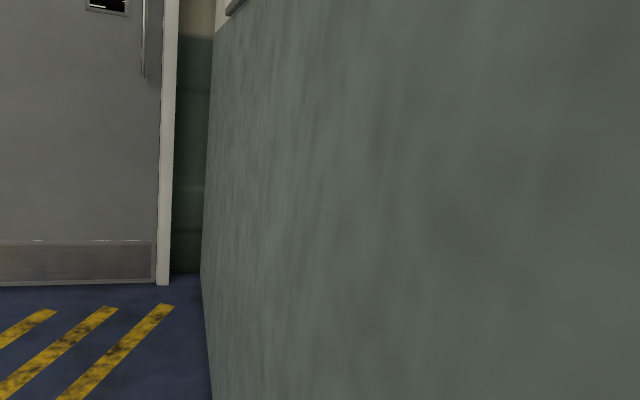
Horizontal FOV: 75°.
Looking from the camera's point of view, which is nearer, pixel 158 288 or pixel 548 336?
pixel 548 336

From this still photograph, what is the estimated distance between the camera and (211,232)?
1.568 meters

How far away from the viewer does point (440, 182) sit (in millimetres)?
226

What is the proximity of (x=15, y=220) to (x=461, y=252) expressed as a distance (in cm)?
199.3

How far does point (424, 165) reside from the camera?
241 mm

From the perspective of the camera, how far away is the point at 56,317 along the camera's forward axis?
1614mm

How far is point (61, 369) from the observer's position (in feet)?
4.432

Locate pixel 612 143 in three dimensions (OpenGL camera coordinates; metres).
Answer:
(0.097, 0.019, -0.137)

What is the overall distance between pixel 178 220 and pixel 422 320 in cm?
192.6

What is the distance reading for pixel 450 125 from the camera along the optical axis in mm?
219

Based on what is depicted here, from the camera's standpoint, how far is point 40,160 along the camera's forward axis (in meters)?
1.669

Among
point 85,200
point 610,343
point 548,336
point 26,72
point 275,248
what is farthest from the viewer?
point 85,200

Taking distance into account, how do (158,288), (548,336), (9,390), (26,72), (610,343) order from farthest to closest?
(158,288) > (26,72) > (9,390) > (548,336) > (610,343)

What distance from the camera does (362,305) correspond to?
1.022 feet

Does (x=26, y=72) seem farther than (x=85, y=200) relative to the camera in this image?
No

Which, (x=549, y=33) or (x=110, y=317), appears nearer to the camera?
(x=549, y=33)

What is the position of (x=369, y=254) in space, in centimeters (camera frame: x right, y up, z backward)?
(3.6, -4.0, -30.4)

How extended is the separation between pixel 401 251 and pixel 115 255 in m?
1.884

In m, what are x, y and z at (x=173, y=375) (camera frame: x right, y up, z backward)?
(-0.489, -0.586, -1.390)

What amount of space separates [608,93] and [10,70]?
1943mm

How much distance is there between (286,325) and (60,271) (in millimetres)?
1702

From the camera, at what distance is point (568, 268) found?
0.151 meters

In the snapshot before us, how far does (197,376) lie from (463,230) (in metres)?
1.412
